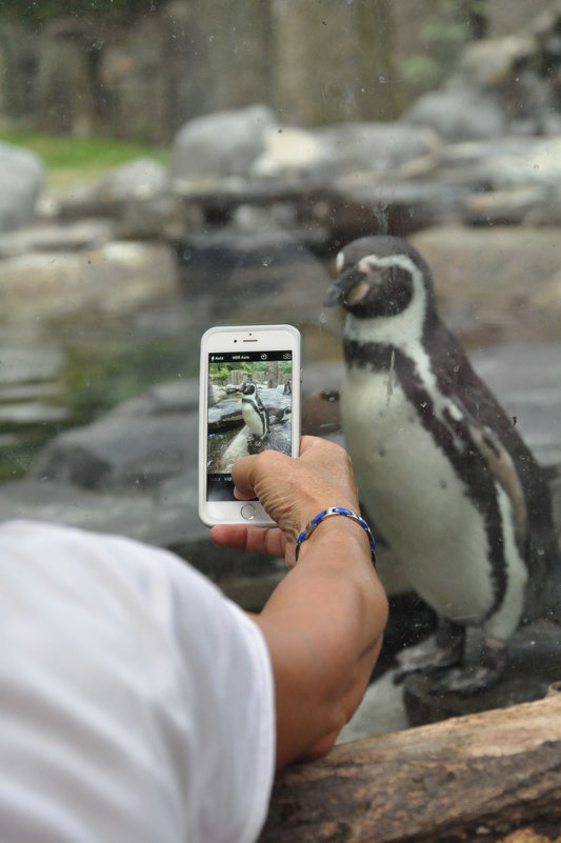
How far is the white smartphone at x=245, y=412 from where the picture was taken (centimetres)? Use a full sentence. The white smartphone at x=245, y=412 has a depth from the camera of 100.5cm.
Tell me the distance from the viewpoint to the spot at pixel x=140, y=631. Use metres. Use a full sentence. From where the picture was taken, the spot at pixel x=140, y=631 is about 0.642m away.
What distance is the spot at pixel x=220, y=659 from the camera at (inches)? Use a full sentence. The range from the camera to the spot at pixel x=220, y=659 is 26.5in.
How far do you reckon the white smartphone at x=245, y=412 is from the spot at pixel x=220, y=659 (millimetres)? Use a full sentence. Measured in 3D, the distance from the white smartphone at x=245, y=412 to the spot at pixel x=220, y=659 is 352mm.
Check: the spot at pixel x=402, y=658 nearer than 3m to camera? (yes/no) yes
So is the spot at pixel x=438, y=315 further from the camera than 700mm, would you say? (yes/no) yes
